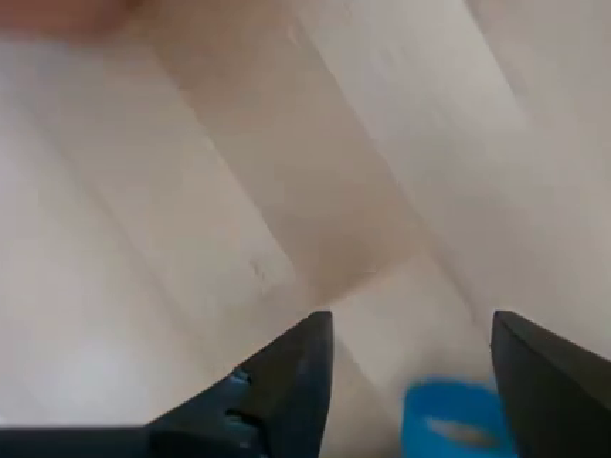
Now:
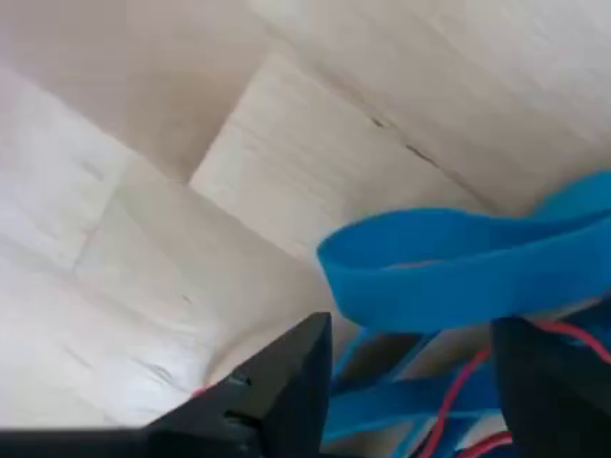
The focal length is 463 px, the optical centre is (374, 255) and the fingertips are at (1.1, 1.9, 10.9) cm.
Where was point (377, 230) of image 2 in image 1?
[447, 392]
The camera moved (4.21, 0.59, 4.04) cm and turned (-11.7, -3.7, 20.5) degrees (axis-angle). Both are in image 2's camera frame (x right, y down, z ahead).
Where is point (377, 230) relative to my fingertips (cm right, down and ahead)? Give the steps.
Same point in image 1: (447, 392)
Lens distortion: small
Without the rotation = (447, 392) rotated by (11.7, 3.7, -20.5) degrees = (501, 258)
Parallax in x = 501 − 377 = 124 px
Pixels from centre = 501 − 374 = 127 px
Depth = (focal length × move right − pixels from centre × move ahead) ÷ parallax = (463 × 4.21 − 127 × 4.04) ÷ 124 = (1949.23 − 513.08) ÷ 124 = 1436.15 ÷ 124 = 11.6 cm
Right of the camera = (x − centre x) × depth ÷ focal length = (377 − 374) × 11.6 ÷ 463 = 0.1 cm
Down from the camera = (y − centre y) × depth ÷ focal length = (230 − 255) × 11.6 ÷ 463 = -0.6 cm
Offset = (right, down, depth) − fingertips = (0.1, -0.6, 11.6) − (1.1, 1.9, 10.9) = (-1.0, -2.5, 0.7) cm
Between the fingers? no
